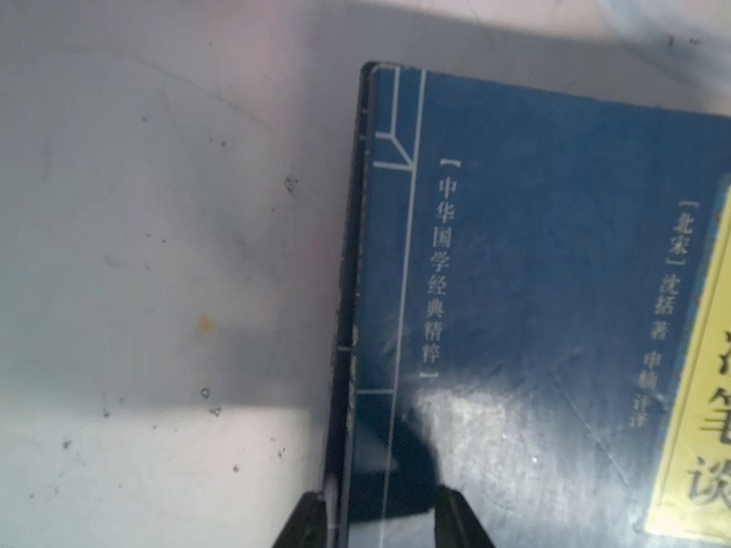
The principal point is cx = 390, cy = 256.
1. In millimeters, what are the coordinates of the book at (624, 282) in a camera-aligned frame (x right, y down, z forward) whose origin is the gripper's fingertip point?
[60, -51, -3]
